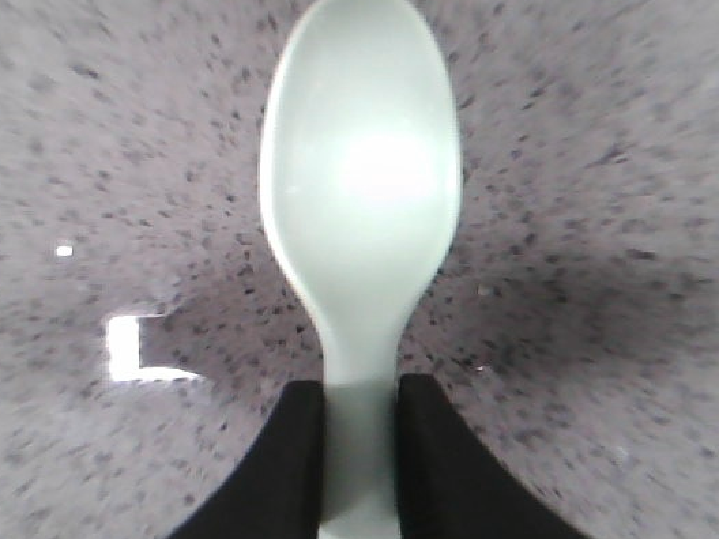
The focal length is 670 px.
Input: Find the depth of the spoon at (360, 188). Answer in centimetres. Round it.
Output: Approximately 12cm.
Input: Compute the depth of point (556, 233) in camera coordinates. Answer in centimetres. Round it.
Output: Its depth is about 15cm.
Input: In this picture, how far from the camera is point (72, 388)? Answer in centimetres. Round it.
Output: About 16cm from the camera.
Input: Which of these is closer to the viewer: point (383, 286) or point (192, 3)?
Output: Point (383, 286) is closer.
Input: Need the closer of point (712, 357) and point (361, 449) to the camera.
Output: Point (361, 449) sits closer.
